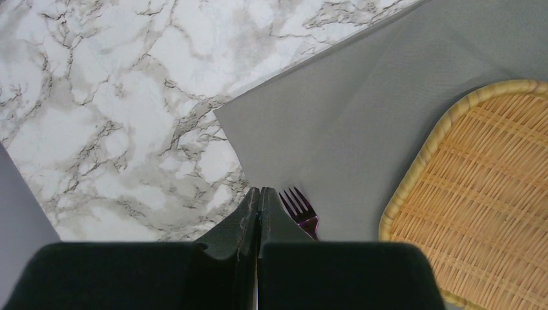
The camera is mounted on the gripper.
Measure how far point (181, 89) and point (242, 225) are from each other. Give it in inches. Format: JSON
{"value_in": 9.3}
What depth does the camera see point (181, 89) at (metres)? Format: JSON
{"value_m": 0.289}
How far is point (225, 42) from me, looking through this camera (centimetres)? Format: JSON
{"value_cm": 26.9}
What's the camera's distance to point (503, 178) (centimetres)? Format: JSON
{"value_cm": 24.0}
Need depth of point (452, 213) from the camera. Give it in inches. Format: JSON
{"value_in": 10.0}
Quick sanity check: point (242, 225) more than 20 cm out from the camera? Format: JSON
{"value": false}
